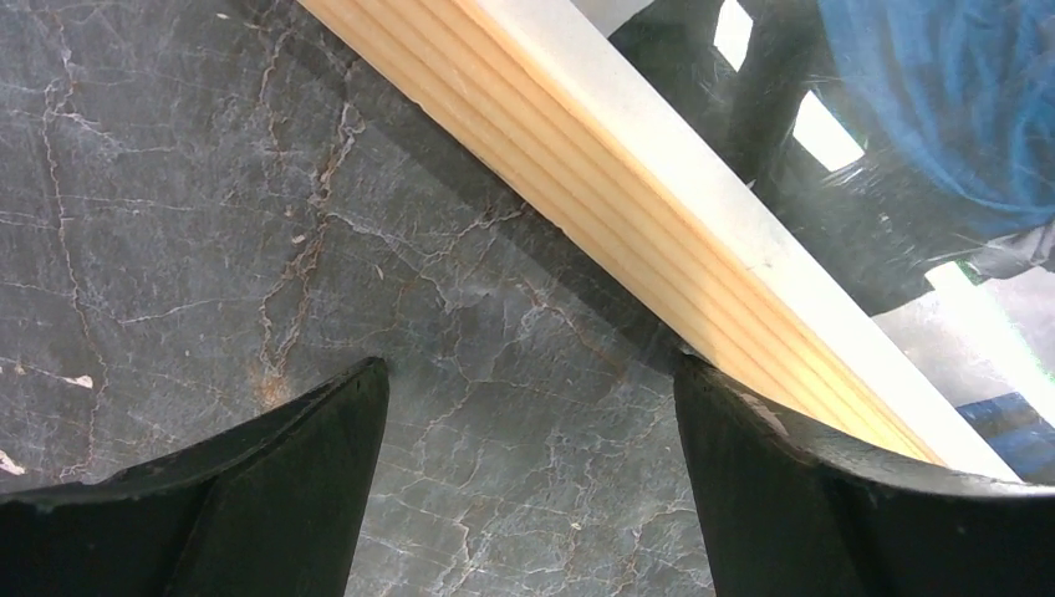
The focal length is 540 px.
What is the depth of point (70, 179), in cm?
13.1
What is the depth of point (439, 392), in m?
0.16
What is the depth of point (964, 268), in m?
0.14
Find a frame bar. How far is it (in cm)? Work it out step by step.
Location: (599, 163)
Edges: (620, 282), (724, 164)
Apparent size = sqrt((724 - 620)**2 + (282 - 164)**2) = 157 px
True size ~ 3.5 cm
Depth = focal length * true size / apparent size = 540 * 3.5 / 157 = 12.0 cm
